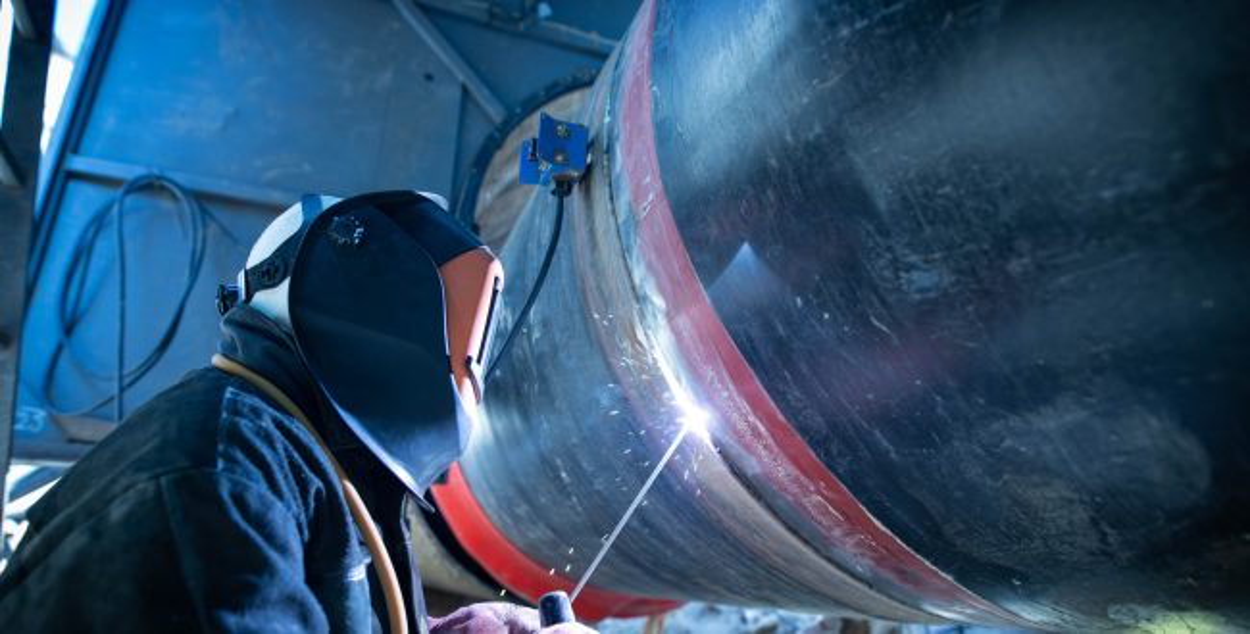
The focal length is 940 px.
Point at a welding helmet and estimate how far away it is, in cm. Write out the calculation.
Position in the image: (383, 317)
Endpoints: (318, 198), (456, 456)
Apparent size = sqrt((456 - 318)^2 + (456 - 198)^2) = 293 px
Real size ≈ 31.0 cm
Distance = focal length * real size / apparent size = 940 * 31.0 / 293 = 99.5 cm
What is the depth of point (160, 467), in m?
0.738
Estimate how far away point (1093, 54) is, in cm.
52.7
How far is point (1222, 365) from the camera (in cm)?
53.2
